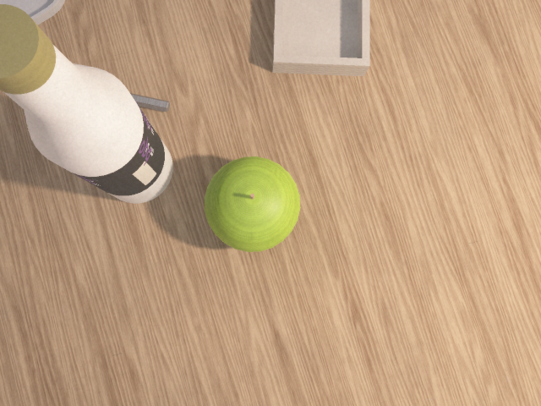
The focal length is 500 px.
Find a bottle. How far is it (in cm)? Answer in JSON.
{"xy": [80, 114], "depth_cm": 24.5}
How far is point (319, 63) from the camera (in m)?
0.415
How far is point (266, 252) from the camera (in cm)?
41.4
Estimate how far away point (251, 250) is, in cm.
37.4
